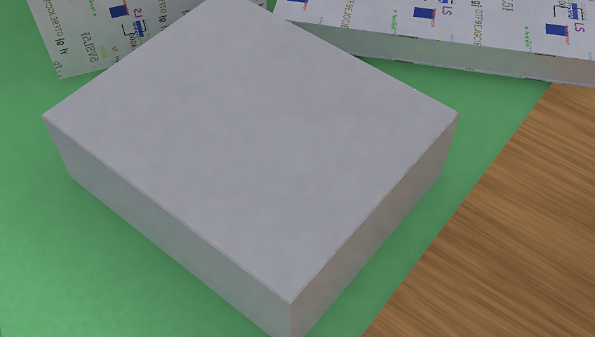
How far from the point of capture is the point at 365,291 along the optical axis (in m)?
0.285

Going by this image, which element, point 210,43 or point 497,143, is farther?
point 497,143

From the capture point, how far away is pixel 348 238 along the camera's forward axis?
0.808 ft

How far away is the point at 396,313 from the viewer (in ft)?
0.906

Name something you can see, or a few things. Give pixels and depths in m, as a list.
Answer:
- box (255,156): 0.270 m

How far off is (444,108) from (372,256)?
3.04 inches

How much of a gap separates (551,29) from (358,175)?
6.98 inches

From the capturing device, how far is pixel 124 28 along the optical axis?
1.168ft

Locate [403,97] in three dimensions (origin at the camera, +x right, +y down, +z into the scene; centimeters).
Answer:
(4.9, -3.3, 29.2)

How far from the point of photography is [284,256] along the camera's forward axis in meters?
0.240

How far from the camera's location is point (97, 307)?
280mm

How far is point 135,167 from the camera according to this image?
0.876ft

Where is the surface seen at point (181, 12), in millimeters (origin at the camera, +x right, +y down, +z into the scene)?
(-67, -91, 361)

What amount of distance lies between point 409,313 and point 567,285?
0.075 metres

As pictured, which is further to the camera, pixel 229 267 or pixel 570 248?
pixel 570 248

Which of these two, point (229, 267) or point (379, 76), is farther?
point (379, 76)

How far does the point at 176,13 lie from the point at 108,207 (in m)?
0.122

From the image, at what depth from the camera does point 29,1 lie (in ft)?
1.060
